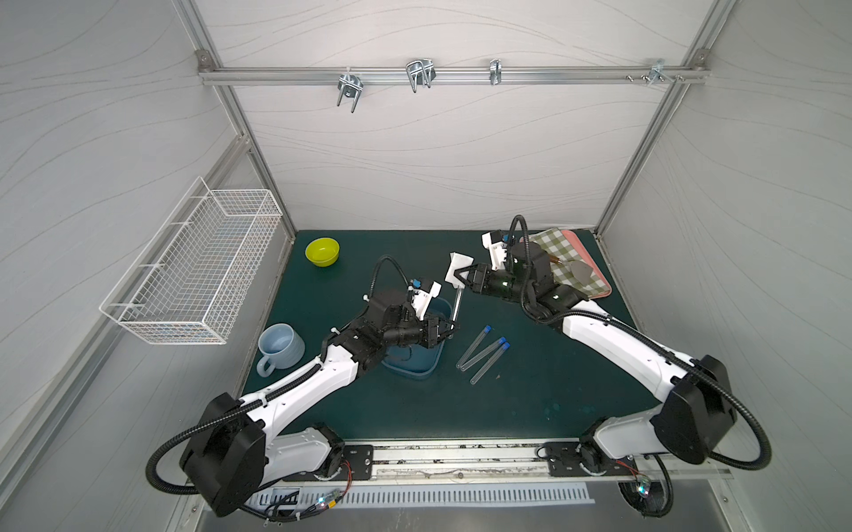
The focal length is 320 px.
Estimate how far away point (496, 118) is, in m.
0.937
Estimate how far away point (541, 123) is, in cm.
94.4
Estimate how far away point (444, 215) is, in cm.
119.8
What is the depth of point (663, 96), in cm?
89.5
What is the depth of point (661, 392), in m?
0.451
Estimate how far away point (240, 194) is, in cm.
77.8
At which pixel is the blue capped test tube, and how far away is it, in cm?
(488, 329), 96.8 cm
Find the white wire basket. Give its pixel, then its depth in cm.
(182, 289), 68.0 cm
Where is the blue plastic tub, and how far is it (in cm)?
(413, 362), 90.2 cm
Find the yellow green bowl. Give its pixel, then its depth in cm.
(322, 252), 113.9 cm
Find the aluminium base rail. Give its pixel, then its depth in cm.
(422, 462), 76.5 cm
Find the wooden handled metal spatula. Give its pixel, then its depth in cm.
(583, 270), 110.4 cm
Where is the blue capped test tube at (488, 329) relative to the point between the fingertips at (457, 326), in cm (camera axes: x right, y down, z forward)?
10.7, 5.2, 21.3
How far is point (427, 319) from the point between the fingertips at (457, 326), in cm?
11.2
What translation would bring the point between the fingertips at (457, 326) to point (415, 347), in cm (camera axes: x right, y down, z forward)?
-9.4, 3.3, -6.0
